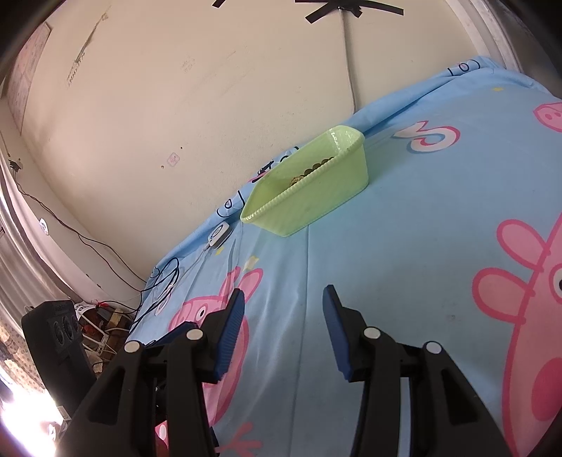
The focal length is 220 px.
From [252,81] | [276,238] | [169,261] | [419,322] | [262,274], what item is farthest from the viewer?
[169,261]

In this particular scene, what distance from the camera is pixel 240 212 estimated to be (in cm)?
45.6

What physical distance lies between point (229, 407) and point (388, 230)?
0.196m

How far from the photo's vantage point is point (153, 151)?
0.422m

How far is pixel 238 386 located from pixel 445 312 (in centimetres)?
16.0

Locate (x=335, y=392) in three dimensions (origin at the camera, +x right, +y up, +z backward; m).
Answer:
(0.031, -0.087, -0.100)

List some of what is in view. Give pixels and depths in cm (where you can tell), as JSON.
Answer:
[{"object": "black speaker", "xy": [56, 338]}, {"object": "green tray", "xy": [309, 190], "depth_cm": 21.8}]

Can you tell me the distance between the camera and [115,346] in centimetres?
57.0

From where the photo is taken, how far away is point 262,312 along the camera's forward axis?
7.80 inches

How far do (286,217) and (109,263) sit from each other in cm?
82.2

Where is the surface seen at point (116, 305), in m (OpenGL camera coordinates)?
(-0.658, -0.255, -0.643)

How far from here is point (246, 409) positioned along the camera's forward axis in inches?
4.90

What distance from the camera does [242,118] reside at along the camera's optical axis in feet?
1.227

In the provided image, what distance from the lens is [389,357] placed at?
2.46 inches

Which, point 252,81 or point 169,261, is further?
point 169,261

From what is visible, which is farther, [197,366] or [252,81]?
[252,81]

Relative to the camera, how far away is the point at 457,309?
8.4cm

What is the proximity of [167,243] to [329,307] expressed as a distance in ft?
2.079
